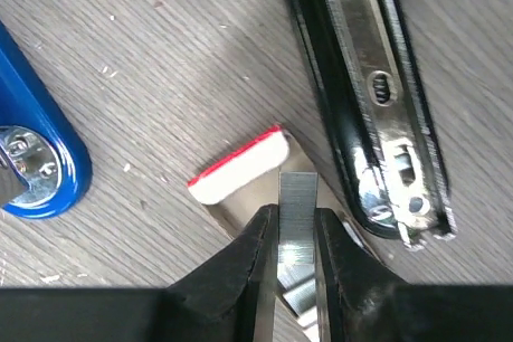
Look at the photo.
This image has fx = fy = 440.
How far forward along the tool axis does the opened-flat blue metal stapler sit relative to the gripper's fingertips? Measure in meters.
0.012 meters
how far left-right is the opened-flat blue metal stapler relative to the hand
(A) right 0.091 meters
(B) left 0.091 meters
B
